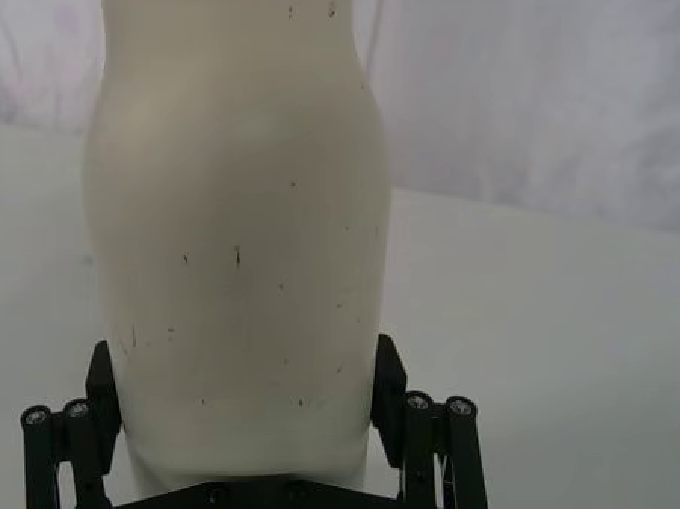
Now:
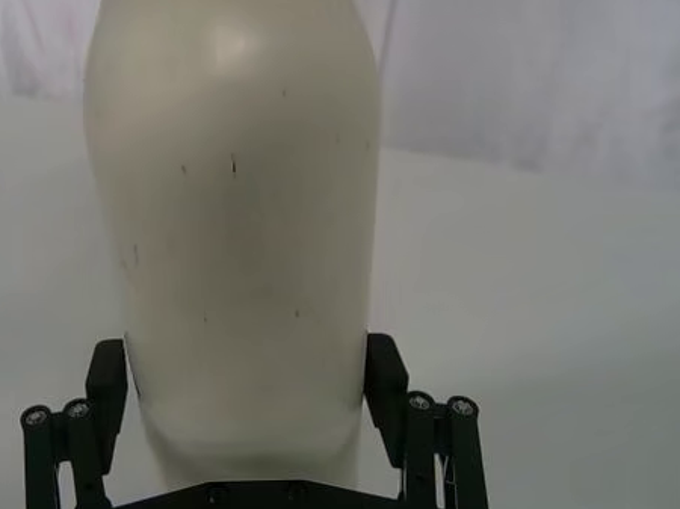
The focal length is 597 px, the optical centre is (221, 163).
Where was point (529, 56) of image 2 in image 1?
[514, 93]
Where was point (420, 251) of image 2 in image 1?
[407, 297]
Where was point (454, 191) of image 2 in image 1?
[440, 230]
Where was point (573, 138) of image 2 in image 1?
[558, 174]
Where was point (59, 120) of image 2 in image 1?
[38, 148]
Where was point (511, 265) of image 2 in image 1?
[499, 312]
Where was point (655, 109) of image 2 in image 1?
[638, 148]
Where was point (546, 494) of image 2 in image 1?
out of view
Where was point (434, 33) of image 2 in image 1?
[419, 68]
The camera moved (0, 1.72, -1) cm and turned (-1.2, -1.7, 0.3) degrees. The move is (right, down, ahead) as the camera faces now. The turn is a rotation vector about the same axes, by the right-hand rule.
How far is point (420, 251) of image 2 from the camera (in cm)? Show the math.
Match in image 1: (407, 297)
Lens distortion: small
Corrected for the turn = (407, 297) rotated by (1.2, 1.7, -0.3) degrees = (426, 284)
Parallax in y = 284 − 251 = 33 px
Pixels from centre = 284 − 163 = 121 px
Depth = (focal length × move down − pixels from centre × move ahead) ÷ parallax = (597 × 1.72 − 121 × (-1)) ÷ 33 = (1026.84 − (-121)) ÷ 33 = 1147.84 ÷ 33 = 34.8 cm
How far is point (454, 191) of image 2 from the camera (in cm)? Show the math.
Match in image 1: (440, 230)
Lens distortion: small
Corrected for the turn = (440, 230) rotated by (1.2, 1.7, -0.3) degrees = (460, 217)
Parallax in y = 217 − 191 = 26 px
Pixels from centre = 217 − 163 = 54 px
Depth = (focal length × move down − pixels from centre × move ahead) ÷ parallax = (597 × 1.72 − 54 × (-1)) ÷ 26 = (1026.84 − (-54)) ÷ 26 = 1080.84 ÷ 26 = 41.6 cm
